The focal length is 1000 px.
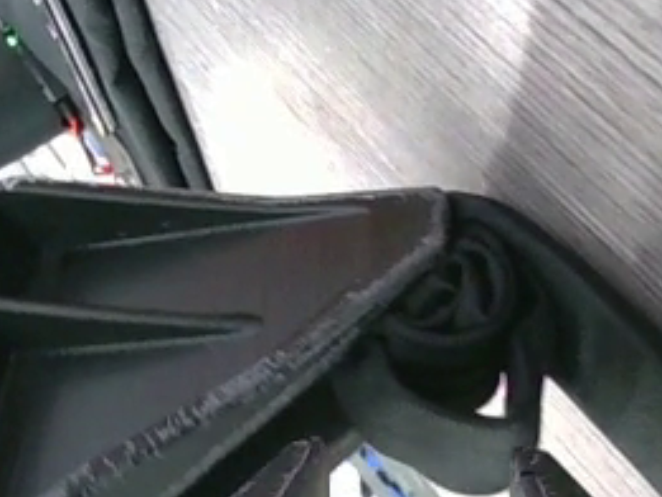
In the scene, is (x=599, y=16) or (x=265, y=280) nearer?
(x=599, y=16)

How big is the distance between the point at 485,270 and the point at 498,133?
0.022 meters

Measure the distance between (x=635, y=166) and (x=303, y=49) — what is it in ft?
0.331

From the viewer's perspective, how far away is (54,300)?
0.176m

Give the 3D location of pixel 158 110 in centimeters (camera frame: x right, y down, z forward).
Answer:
(-5.7, -4.6, 34.8)

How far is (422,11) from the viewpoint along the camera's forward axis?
0.503 ft

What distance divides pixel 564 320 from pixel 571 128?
0.128 ft

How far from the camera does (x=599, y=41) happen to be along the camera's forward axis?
118mm

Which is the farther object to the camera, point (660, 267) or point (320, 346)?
point (320, 346)

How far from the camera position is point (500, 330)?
155mm

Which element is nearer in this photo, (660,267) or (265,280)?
(660,267)

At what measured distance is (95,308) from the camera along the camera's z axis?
16.8cm

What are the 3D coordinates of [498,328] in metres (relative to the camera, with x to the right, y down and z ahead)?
(0.027, 0.013, 0.155)

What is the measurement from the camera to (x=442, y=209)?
16.4 cm

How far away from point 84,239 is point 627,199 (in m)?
0.097

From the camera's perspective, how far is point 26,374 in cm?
16.9

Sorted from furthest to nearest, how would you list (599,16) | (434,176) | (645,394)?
(434,176), (645,394), (599,16)

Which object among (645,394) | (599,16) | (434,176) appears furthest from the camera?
(434,176)

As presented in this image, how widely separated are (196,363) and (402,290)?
0.035 metres

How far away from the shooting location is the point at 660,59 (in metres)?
0.109

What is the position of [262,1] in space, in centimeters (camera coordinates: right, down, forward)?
(-1.4, -5.1, 21.6)

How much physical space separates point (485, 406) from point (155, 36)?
199 mm

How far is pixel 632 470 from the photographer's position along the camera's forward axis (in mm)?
180
